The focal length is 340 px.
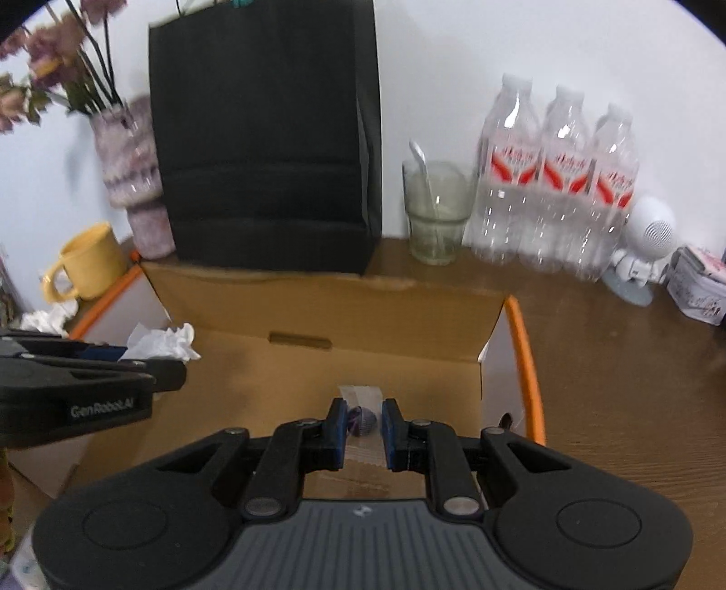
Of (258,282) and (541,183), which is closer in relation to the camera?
(258,282)

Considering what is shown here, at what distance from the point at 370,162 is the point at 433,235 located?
11.5cm

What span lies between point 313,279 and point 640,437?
30.5 centimetres

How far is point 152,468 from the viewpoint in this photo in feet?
0.20

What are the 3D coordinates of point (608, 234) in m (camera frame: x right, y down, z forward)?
(0.303, -0.115, 0.327)

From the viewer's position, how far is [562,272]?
0.38m

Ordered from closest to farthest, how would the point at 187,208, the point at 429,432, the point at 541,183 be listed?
the point at 429,432 < the point at 541,183 < the point at 187,208

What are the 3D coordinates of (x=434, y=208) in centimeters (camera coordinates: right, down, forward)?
(8.0, -13.5, 36.4)

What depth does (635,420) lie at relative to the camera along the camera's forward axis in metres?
0.22

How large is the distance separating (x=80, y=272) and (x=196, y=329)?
0.24m

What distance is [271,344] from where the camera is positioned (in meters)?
0.30

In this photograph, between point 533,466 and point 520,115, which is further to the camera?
point 520,115

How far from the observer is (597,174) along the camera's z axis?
27.9 centimetres

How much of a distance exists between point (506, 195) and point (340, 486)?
330 millimetres

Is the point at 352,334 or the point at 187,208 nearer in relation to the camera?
the point at 352,334

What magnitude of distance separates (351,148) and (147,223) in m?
0.33

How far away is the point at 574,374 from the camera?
0.26 m

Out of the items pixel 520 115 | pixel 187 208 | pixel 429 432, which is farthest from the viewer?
pixel 187 208

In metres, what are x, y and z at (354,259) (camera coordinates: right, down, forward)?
(-0.011, -0.072, 0.357)

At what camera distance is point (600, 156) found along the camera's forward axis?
0.27 metres

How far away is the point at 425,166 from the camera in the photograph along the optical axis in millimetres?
373

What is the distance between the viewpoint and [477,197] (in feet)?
1.15

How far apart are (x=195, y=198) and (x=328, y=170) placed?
173mm
